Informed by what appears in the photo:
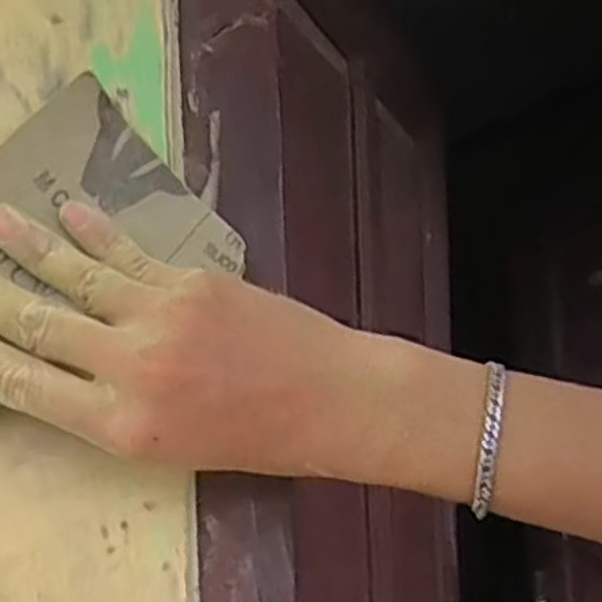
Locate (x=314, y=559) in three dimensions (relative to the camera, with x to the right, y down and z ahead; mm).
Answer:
(13, 245, 728)

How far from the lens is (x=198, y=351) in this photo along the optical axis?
257 millimetres

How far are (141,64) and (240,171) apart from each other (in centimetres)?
6.0

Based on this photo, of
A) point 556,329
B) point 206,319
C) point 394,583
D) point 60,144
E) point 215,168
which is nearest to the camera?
point 206,319

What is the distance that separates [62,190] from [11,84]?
4.2cm

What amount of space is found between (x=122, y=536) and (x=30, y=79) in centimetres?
18.1

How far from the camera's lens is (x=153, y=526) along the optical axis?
31.3cm

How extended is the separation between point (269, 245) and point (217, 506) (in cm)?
11.9

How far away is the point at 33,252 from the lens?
291mm

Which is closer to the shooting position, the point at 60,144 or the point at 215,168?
the point at 60,144

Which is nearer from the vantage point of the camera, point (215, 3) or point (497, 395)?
point (497, 395)

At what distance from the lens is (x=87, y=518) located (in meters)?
0.299

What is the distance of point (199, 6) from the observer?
1.179 feet

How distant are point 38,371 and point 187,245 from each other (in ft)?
0.311

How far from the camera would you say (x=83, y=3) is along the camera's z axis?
32.8 cm

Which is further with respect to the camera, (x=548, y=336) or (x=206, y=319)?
(x=548, y=336)

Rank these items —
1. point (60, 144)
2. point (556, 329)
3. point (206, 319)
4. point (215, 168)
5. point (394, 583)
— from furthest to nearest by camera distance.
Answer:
1. point (556, 329)
2. point (394, 583)
3. point (215, 168)
4. point (60, 144)
5. point (206, 319)

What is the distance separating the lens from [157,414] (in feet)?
0.838

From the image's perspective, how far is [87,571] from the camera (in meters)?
0.295

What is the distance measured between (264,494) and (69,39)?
0.202 metres

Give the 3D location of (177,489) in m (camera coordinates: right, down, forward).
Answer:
(-0.051, 0.078, 0.320)

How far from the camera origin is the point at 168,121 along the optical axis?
34.4cm

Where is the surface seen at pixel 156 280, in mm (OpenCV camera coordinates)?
(-53, -7, 291)
